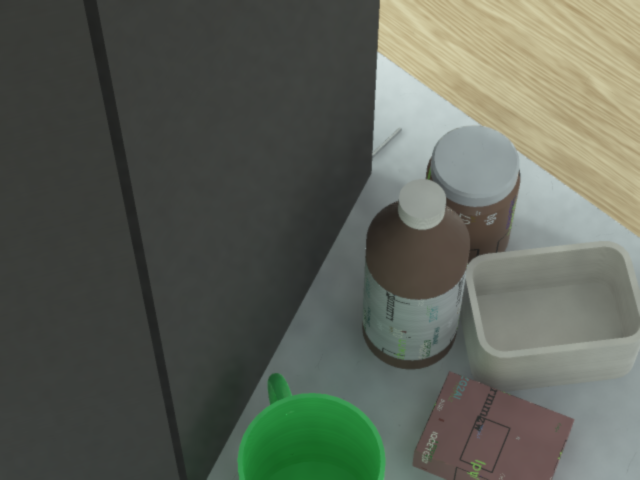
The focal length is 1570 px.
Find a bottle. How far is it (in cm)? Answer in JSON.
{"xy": [414, 277], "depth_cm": 101.9}
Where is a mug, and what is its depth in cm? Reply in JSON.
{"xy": [310, 439], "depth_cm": 105.2}
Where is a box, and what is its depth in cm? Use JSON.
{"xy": [489, 435], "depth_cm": 107.0}
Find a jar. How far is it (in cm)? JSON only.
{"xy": [478, 183], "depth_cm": 108.4}
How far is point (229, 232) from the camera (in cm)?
90.9
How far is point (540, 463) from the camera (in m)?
1.059
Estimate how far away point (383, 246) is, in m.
1.023
